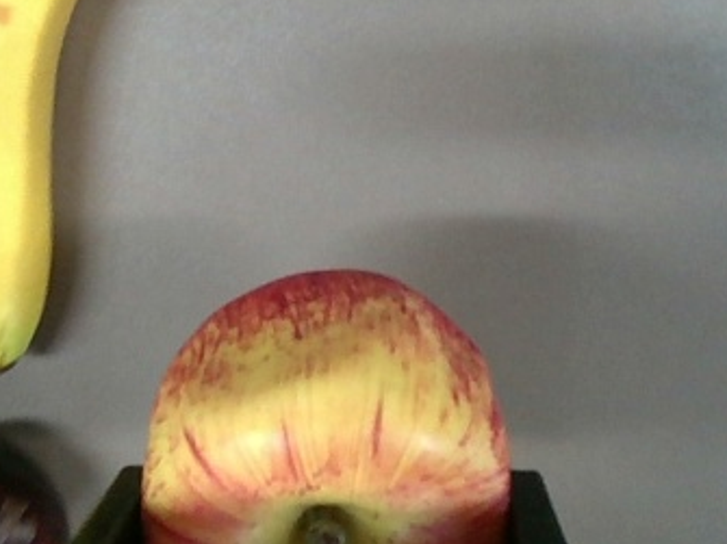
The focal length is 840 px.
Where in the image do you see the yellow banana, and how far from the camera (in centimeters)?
[7,57], 21.9 centimeters

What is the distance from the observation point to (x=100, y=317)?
0.27m

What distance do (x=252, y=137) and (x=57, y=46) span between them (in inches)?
2.43

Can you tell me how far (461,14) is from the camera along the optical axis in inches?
9.76

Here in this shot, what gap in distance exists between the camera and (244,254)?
268 millimetres

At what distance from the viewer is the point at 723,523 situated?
0.942ft

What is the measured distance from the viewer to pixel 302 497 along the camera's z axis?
13.4cm

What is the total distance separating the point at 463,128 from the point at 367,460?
14.8 centimetres

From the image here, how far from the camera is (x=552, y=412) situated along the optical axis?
279 millimetres

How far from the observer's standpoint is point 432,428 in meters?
0.13

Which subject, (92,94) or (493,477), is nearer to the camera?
(493,477)

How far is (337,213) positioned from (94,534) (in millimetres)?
146

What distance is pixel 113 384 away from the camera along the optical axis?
280mm

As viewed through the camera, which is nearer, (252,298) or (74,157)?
(252,298)

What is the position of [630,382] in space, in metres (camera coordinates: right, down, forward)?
(0.087, 0.036, 0.275)

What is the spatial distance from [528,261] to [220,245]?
0.10 metres

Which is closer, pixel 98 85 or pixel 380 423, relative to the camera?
pixel 380 423

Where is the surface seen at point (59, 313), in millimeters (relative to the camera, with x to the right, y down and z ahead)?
(-98, 13, 274)
